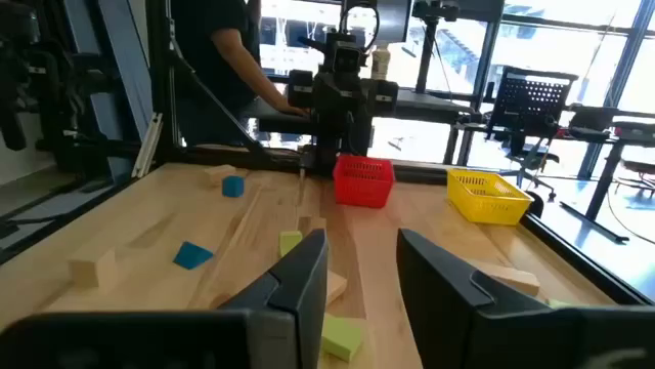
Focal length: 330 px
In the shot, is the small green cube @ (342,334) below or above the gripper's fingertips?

below

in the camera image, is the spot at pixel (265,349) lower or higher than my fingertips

lower

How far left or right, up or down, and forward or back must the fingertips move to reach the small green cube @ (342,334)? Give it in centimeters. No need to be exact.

0 left; 18 down; 14 forward

